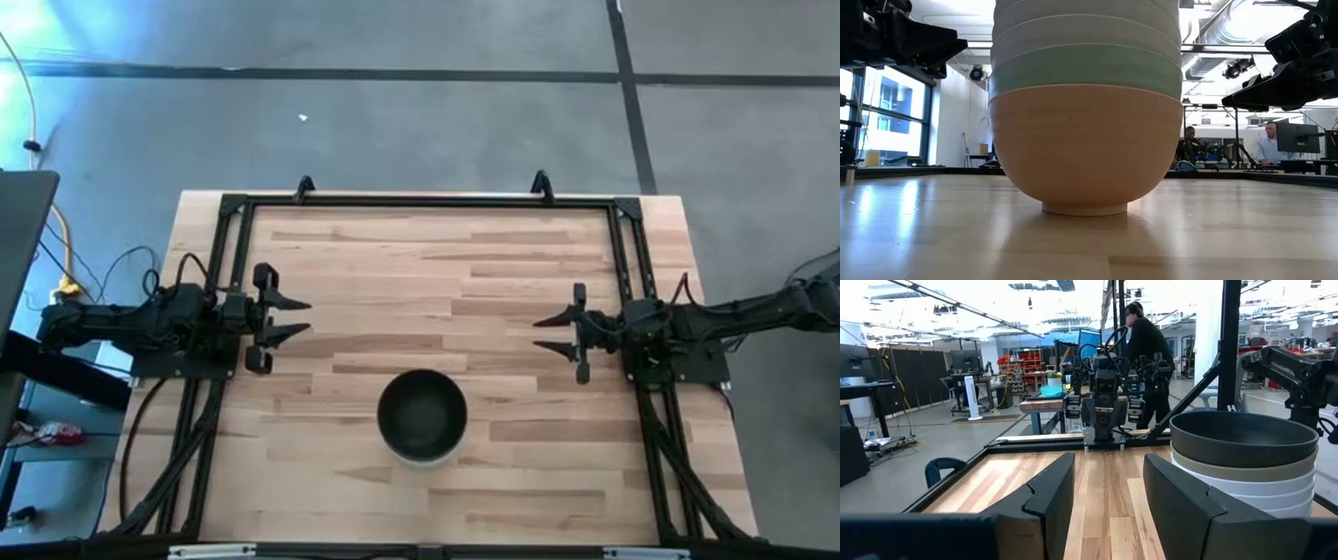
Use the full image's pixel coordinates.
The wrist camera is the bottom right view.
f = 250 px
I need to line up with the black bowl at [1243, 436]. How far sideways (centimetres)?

right by 20 centimetres

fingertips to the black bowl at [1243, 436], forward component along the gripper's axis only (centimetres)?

22 centimetres

